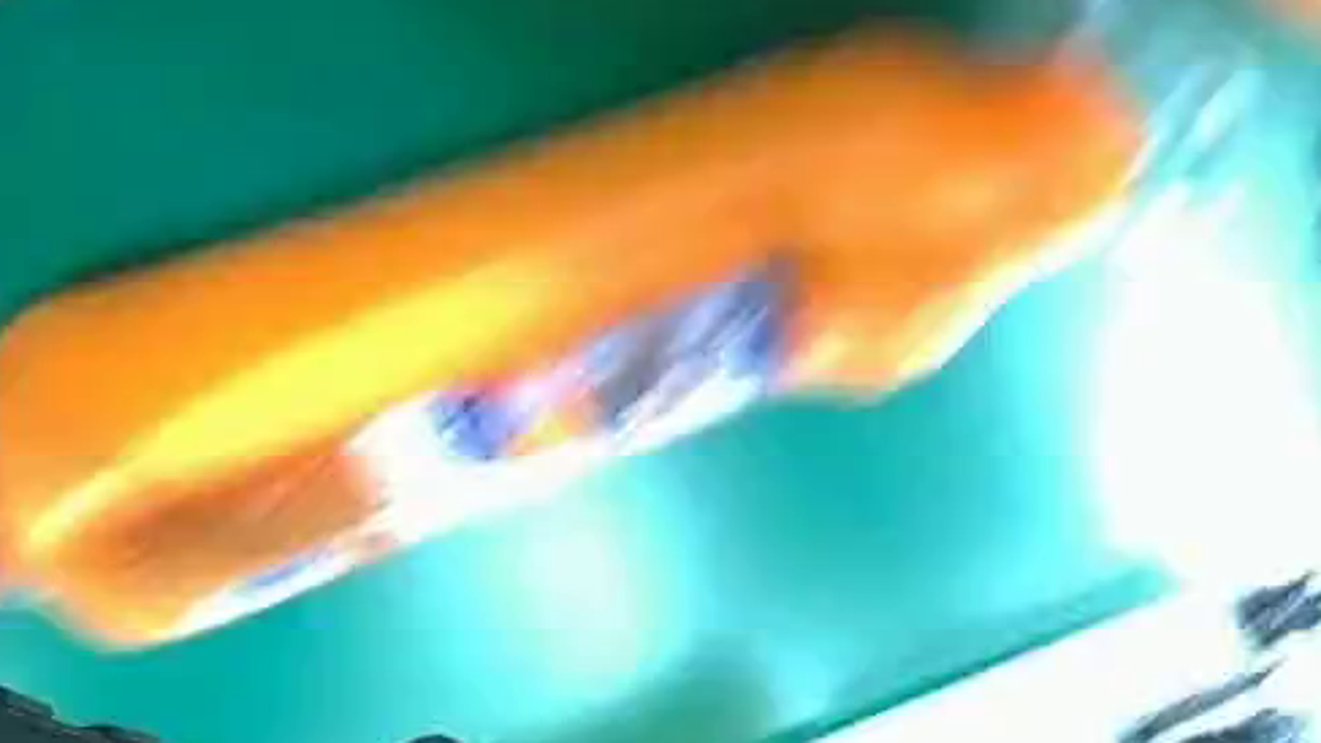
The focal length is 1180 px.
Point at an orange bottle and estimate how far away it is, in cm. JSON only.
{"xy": [763, 242], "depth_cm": 24.4}
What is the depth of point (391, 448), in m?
0.249
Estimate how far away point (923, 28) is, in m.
0.258
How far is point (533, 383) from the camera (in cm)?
24.6
